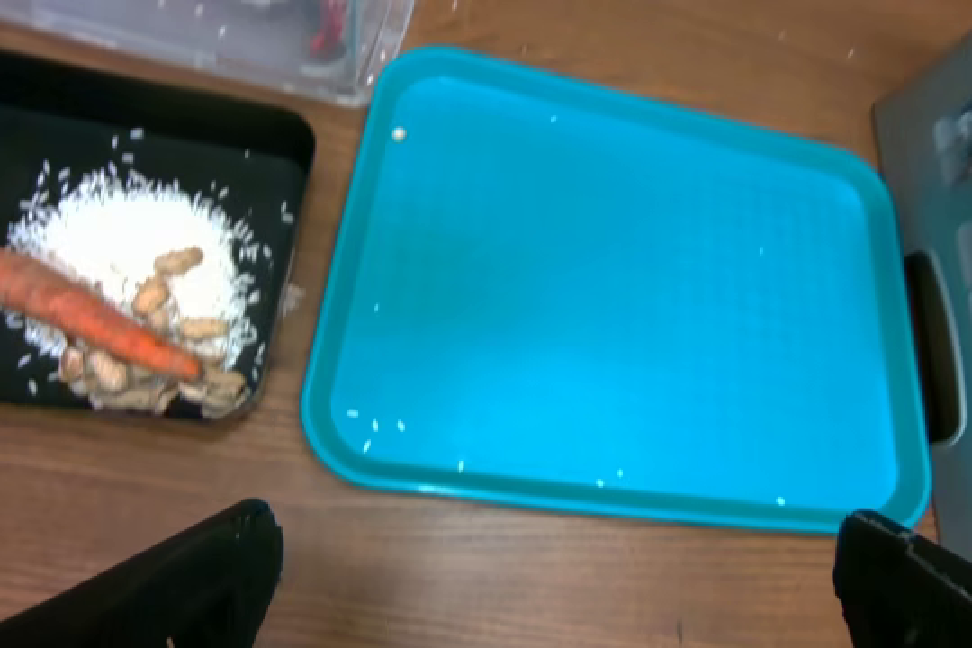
- the black tray at (220,141) offset from the gripper tips along pointing direction: 29.8 centimetres
- gripper centering move for the black tray at (220,141): 20.8 centimetres left, 1.7 centimetres up
- the carrot at (27,288) depth: 27.8 centimetres
- the carrot at (27,288) left/right of gripper: left
